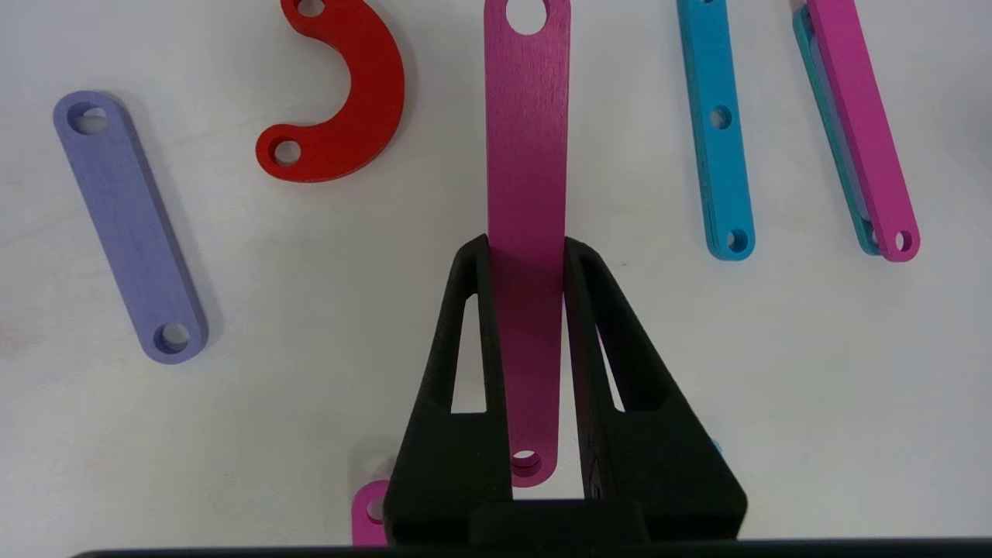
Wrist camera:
the purple strip at pixel <129, 224> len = 8.8 cm
depth of the purple strip at pixel <129, 224> = 15.4 cm
estimated depth of the red C-curve at pixel <377, 91> = 17.0 cm
